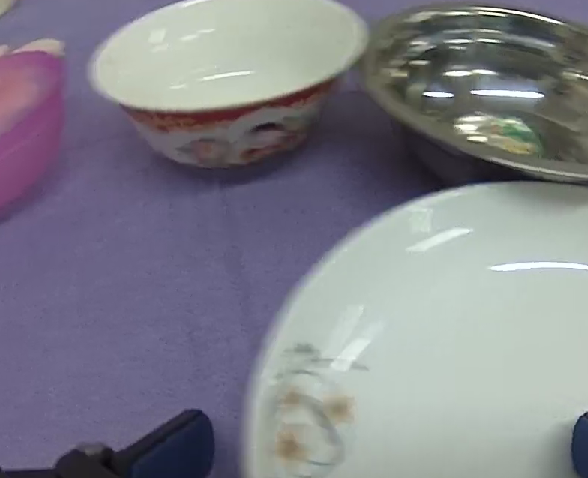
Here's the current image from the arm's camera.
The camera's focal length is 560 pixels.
The estimated distance from the surface at 157,393 to the surface at 487,424 is 9.9 cm.
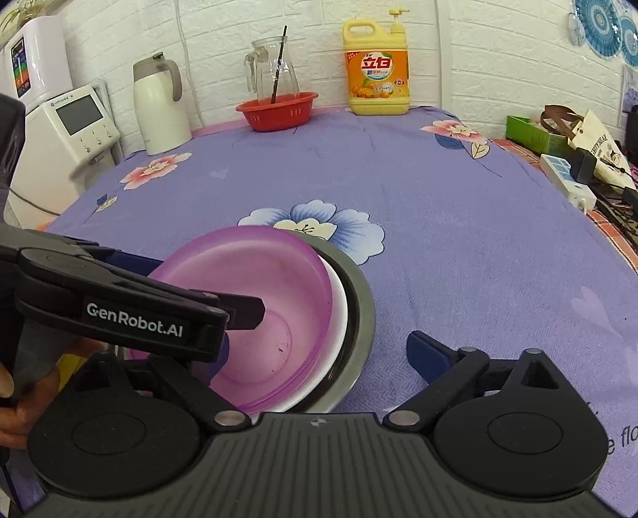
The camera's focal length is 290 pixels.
The estimated distance from the surface at 440,116 to the surface at 408,269 is 52.6 cm.
